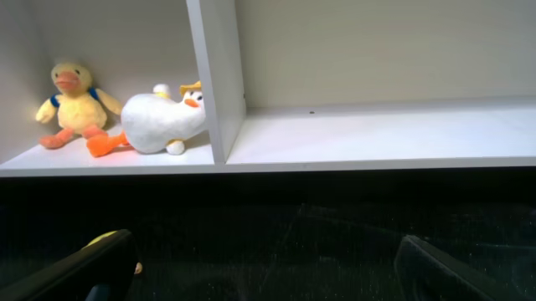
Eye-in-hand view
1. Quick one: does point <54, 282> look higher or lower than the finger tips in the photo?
lower
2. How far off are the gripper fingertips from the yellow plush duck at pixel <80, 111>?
0.424 m
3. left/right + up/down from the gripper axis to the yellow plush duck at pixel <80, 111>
left 0.284 m; down 0.064 m
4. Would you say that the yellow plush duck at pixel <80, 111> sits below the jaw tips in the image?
no
